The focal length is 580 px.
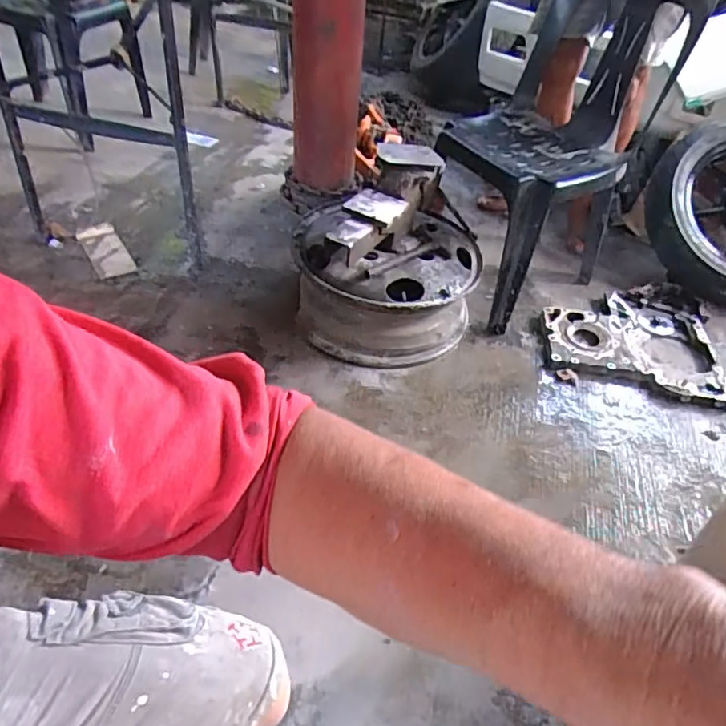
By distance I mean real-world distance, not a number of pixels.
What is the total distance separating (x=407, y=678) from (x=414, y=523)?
69.0cm

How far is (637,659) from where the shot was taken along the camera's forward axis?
0.162 meters

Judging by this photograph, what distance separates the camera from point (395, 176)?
3.819ft

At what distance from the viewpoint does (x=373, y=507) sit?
25.3 centimetres

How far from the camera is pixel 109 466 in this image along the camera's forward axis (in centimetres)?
24.9

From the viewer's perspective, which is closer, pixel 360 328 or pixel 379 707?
pixel 379 707

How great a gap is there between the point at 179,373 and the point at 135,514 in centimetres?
6.5

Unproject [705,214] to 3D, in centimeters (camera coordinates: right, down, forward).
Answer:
(102.6, -44.5, 165.4)

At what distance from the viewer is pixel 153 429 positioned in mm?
264

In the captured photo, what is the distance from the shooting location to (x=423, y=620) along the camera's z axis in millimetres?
221

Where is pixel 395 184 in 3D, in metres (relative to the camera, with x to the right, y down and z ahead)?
(0.069, -0.369, 1.171)

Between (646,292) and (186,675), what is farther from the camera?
(646,292)

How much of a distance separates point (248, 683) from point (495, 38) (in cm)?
259.3

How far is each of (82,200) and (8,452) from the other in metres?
1.861

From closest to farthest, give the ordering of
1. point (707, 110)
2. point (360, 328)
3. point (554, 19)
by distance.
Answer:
point (360, 328), point (554, 19), point (707, 110)

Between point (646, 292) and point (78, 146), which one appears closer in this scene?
point (646, 292)

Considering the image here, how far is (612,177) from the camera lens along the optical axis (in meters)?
1.247

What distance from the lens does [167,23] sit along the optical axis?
46.02 inches

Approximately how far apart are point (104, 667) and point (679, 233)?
1.750 m

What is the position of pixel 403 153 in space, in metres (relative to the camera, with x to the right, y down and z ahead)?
(0.087, -0.444, 1.197)

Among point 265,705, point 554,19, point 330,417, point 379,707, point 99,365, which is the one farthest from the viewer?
point 554,19

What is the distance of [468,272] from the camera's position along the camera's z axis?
50.32 inches

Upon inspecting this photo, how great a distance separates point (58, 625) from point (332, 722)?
40.1 centimetres
